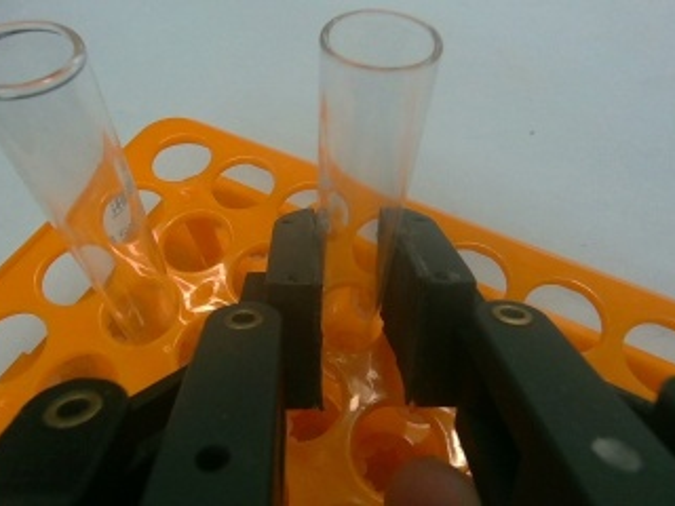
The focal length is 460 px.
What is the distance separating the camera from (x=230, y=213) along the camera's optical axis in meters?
0.12

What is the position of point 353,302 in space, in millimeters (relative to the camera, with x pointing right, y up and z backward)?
(3, -10, -90)

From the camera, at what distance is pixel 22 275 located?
0.11 m

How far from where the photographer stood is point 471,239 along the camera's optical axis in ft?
0.39

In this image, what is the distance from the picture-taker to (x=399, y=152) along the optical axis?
6.7 centimetres

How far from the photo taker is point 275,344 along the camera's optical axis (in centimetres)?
6.6

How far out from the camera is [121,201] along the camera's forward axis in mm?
73

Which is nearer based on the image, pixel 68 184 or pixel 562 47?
pixel 68 184

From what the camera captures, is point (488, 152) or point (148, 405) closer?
point (148, 405)

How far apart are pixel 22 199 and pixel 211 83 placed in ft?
0.34

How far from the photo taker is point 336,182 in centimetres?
7.2

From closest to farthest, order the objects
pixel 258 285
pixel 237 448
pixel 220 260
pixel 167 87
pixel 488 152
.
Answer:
1. pixel 237 448
2. pixel 258 285
3. pixel 220 260
4. pixel 488 152
5. pixel 167 87

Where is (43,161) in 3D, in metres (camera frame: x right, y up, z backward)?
(-0.040, 0.013, -0.061)

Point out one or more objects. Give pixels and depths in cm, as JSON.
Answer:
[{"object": "rack", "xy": [610, 306], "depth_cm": 11.0}]

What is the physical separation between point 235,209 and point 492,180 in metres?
0.12

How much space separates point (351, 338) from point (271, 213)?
0.05m

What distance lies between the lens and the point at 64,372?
0.340 feet

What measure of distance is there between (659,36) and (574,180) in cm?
12.1
